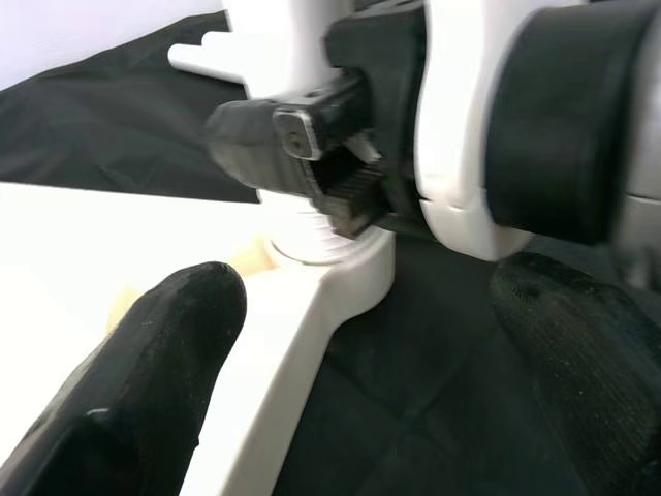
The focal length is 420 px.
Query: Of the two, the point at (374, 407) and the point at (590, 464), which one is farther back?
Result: The point at (374, 407)
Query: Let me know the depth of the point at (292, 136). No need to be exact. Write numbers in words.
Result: One hundred two millimetres
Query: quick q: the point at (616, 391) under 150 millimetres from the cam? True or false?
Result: True
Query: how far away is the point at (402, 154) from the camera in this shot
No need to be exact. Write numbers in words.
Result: Ninety-six millimetres
